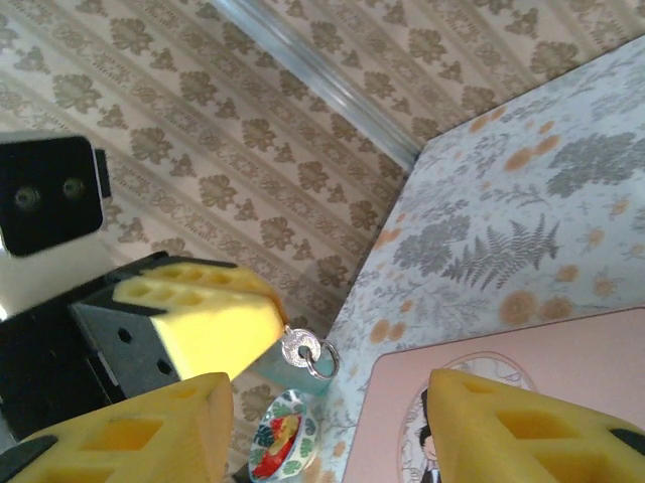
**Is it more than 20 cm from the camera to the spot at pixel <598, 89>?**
Yes

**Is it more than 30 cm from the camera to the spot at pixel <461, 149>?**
Yes

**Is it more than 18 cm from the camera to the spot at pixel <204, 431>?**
No

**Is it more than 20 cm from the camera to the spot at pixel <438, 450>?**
No

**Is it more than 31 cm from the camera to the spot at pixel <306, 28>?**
Yes

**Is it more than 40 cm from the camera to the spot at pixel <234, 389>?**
Yes

